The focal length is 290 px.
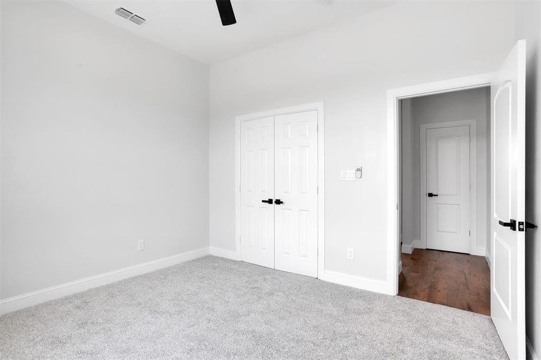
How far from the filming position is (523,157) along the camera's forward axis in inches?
68.6

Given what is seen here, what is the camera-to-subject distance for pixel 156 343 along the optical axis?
2.12m

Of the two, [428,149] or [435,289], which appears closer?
[435,289]

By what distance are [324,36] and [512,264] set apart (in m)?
2.92

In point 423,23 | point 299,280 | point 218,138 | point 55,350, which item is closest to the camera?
point 55,350

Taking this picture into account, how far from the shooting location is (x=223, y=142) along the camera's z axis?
4.47 meters

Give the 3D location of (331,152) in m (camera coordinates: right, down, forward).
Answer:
(0.71, -0.33, 3.41)

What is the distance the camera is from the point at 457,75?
8.77 ft

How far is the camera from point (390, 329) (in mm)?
2312

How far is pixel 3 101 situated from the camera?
2615 millimetres

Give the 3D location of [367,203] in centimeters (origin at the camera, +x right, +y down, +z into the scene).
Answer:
(105, 26, 315)

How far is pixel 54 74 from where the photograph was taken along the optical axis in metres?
2.94

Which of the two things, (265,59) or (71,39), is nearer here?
(71,39)

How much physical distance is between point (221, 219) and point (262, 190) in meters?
0.93

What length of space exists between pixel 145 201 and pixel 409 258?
12.8 ft

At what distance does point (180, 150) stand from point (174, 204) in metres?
0.77

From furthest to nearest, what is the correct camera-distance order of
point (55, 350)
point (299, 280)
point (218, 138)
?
point (218, 138)
point (299, 280)
point (55, 350)

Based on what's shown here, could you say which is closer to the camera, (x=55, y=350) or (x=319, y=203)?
(x=55, y=350)

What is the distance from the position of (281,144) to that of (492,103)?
221 centimetres

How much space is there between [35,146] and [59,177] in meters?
0.36

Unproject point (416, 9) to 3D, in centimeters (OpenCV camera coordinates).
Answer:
(143, -167, 285)

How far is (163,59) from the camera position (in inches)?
157

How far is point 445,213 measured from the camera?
193 inches
